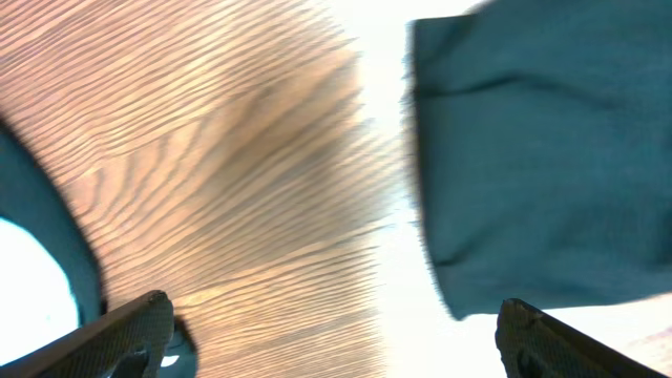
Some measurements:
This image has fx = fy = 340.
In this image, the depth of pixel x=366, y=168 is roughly 24.1 cm.
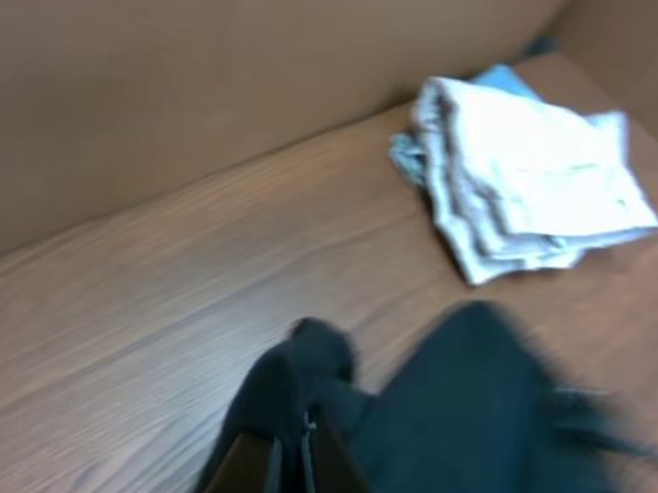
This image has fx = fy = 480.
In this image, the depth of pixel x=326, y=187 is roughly 64.1 cm.
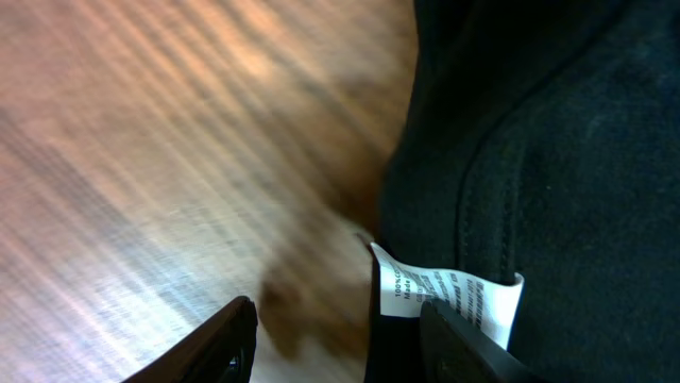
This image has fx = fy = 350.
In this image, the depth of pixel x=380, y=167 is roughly 10.3 cm.
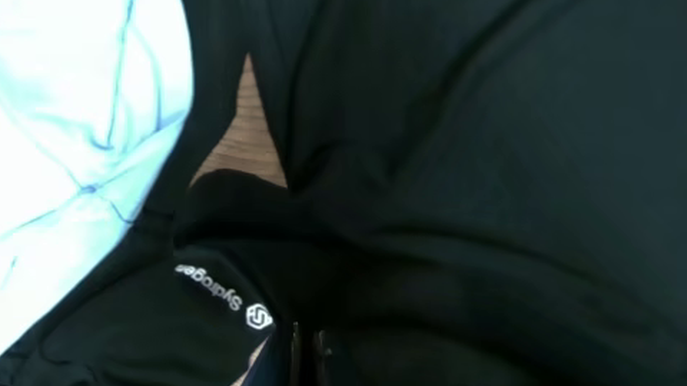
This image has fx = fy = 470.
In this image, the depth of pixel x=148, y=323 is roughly 32.3 cm.
